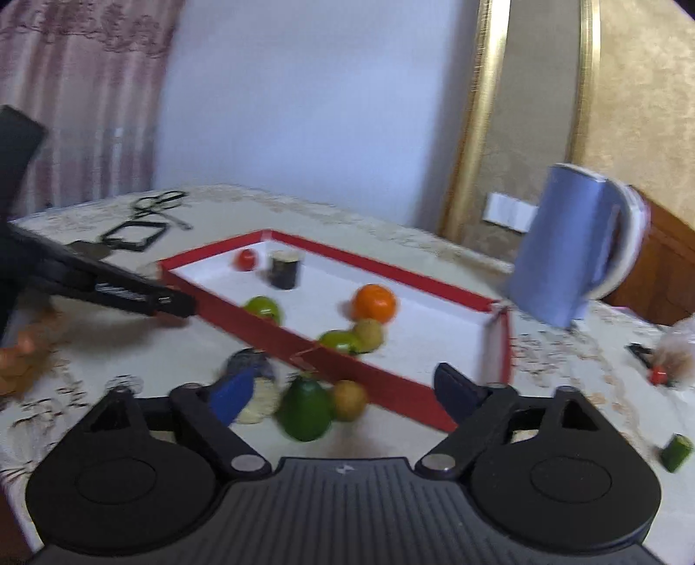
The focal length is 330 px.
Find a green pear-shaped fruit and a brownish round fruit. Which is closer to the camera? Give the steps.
Green pear-shaped fruit: at (304, 411), depth: about 16.8 cm
Brownish round fruit: at (349, 400), depth: about 18.9 cm
Compare the depths: 16.8 < 18.9
Closer: green pear-shaped fruit
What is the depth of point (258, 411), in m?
0.186
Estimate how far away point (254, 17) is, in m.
0.889
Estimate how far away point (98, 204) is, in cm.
53.8
